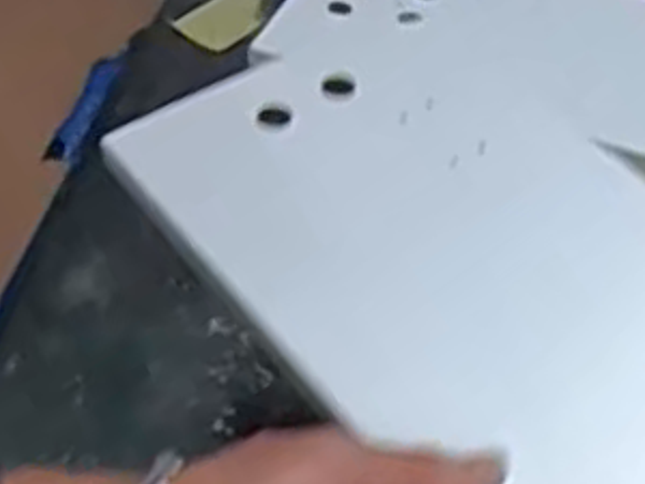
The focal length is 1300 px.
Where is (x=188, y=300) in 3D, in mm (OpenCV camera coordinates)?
(-178, 76, 1726)

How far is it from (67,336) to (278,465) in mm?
1371

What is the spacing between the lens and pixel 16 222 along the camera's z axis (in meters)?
2.215

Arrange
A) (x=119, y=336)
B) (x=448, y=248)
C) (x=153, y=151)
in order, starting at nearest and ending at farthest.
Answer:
(x=153, y=151) < (x=448, y=248) < (x=119, y=336)

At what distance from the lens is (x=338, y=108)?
0.539m

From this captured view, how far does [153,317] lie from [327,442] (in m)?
1.352

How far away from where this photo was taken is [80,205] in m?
1.832

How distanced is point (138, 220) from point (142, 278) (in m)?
0.105

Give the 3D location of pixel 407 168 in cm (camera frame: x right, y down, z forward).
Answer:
(3.6, -3.1, 55.0)

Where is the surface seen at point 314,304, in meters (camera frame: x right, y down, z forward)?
(-0.003, 0.027, 0.568)

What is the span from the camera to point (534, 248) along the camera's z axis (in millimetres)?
566

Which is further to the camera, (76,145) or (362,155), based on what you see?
(76,145)

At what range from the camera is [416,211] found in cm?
56.1

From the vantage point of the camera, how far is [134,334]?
1.724 m

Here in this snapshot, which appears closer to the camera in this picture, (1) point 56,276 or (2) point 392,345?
(2) point 392,345

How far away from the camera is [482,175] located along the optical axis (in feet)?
1.841

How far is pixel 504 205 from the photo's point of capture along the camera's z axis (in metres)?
0.565

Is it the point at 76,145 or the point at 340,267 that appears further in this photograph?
the point at 76,145

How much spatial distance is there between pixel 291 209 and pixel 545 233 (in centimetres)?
11.0

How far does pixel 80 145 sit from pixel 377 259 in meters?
1.310

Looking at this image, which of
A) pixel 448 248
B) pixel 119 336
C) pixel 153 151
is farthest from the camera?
pixel 119 336

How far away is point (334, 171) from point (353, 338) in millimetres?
79

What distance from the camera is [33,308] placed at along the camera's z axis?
173.6 cm
